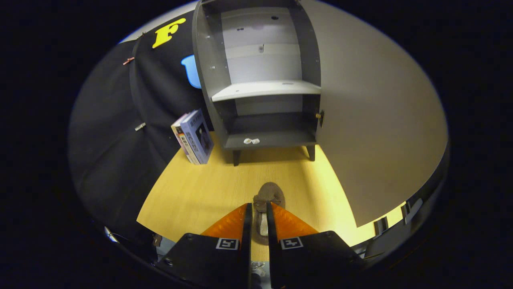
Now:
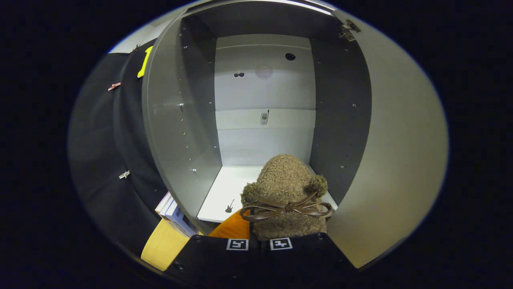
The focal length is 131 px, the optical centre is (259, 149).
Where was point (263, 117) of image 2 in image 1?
[260, 48]
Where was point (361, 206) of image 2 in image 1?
[329, 69]
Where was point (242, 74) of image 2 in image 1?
[242, 29]
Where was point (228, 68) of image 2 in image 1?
[232, 26]
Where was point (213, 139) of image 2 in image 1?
[225, 64]
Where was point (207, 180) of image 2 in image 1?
[221, 85]
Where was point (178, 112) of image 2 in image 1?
[207, 40]
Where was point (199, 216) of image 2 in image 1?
[214, 98]
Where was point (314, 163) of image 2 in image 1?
[304, 78]
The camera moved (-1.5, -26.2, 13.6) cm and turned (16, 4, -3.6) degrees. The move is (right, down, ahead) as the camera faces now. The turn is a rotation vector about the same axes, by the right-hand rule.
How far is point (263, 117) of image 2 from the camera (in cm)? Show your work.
Same point in image 1: (260, 48)
Lens distortion: too large to triangulate
Estimated depth ≈ 42.1 cm
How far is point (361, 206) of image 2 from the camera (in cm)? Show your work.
Same point in image 1: (329, 69)
Lens distortion: too large to triangulate
Estimated depth ≈ 16.1 cm
